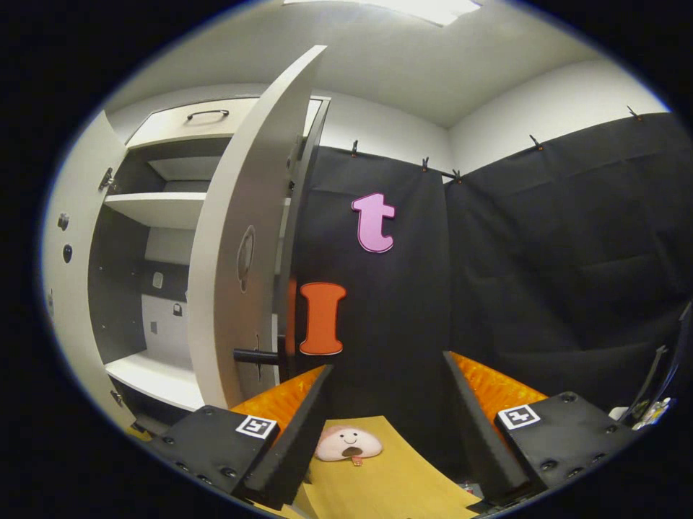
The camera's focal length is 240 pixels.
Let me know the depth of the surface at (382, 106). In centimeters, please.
Roughly 140.8 centimeters.

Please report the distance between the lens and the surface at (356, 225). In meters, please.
The surface at (356, 225) sits about 0.974 meters away.

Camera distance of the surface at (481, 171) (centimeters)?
I'd say 84.8 centimeters.

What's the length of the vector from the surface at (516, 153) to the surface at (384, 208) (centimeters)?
The distance is about 64.5 centimeters.

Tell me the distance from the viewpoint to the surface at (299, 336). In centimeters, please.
Close to 91.2 centimeters.

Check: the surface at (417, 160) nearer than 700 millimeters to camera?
No.

